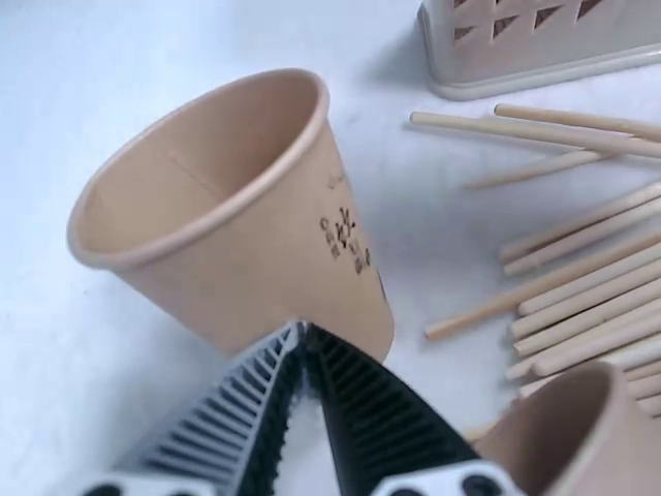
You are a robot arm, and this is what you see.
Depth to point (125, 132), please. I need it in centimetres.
22.0 cm.
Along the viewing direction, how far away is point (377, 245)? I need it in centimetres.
17.2 cm.
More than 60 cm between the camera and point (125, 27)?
No.
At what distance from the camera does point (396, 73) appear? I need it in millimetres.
195 mm.
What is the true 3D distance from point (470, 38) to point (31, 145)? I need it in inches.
8.2 in.
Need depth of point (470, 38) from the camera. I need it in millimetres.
166 mm.
